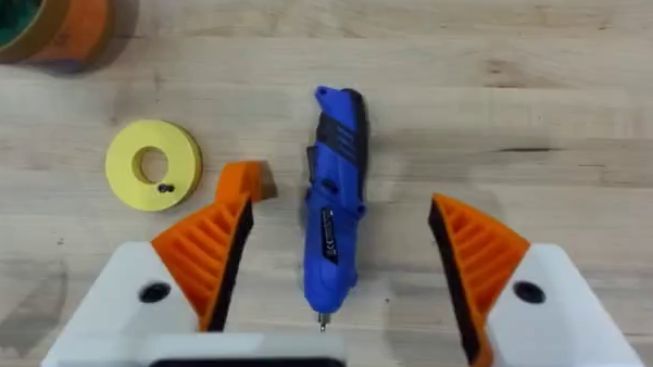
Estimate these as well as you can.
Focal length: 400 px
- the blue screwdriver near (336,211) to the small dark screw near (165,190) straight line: 6.3 in.
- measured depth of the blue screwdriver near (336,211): 13.7 in.
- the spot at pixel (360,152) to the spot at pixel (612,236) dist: 9.9 in.
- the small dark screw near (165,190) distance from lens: 14.6 in.
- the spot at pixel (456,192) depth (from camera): 15.0 in.
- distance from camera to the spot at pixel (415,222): 15.1 in.
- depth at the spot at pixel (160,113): 15.5 in.
